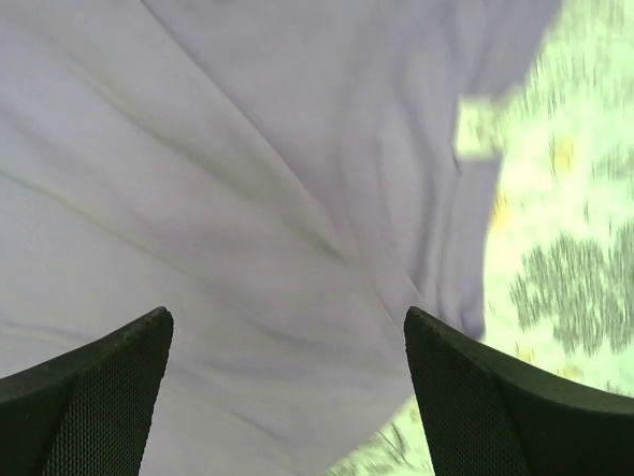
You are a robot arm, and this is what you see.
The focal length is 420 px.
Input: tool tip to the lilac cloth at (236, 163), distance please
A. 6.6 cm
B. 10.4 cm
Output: B
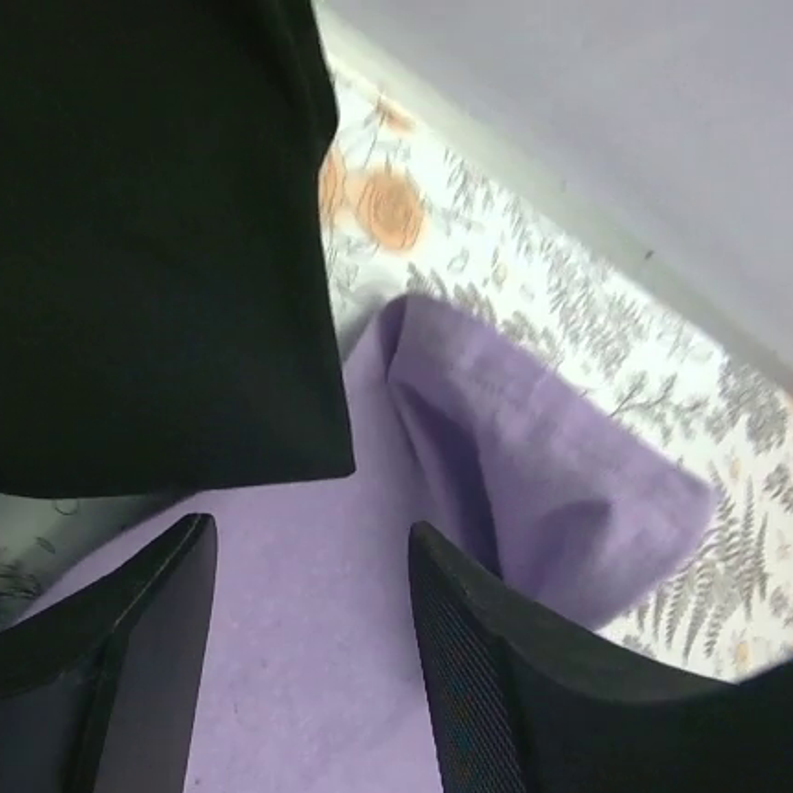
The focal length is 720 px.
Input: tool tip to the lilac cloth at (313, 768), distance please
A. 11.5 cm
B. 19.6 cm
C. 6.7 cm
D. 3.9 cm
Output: A
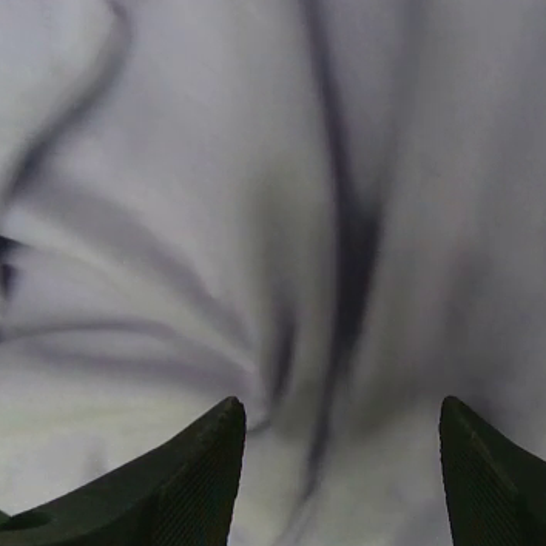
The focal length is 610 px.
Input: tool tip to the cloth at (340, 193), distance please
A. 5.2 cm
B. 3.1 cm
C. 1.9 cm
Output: A
